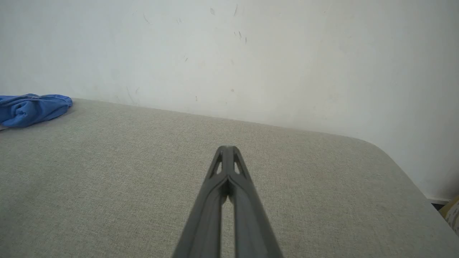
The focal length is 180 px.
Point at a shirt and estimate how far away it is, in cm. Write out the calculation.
Position in the image: (34, 107)
Edge pixels: (35, 94), (36, 123)
Span in the image = sqrt((36 - 35)^2 + (123 - 94)^2) = 29 px
Physical span: about 6.8 cm
Distance = focal length * physical span / span in the image = 180 * 6.8 / 29 = 42.2 cm
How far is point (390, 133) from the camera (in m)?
0.563
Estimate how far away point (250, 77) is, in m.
0.548
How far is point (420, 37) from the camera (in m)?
0.413
